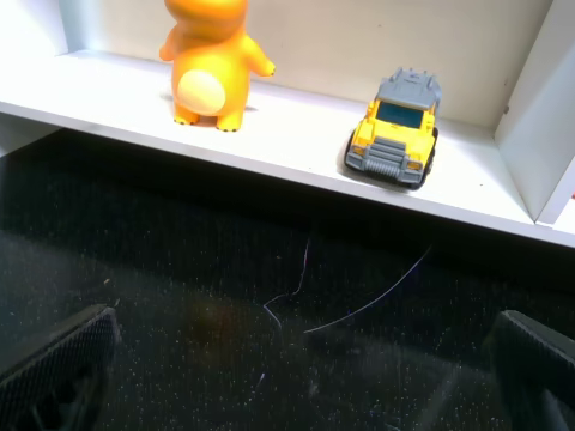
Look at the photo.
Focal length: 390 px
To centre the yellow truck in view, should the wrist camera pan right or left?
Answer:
Right.
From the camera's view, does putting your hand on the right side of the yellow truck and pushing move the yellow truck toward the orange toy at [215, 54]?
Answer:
Yes.
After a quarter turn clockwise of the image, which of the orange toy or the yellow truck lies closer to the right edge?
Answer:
The orange toy.
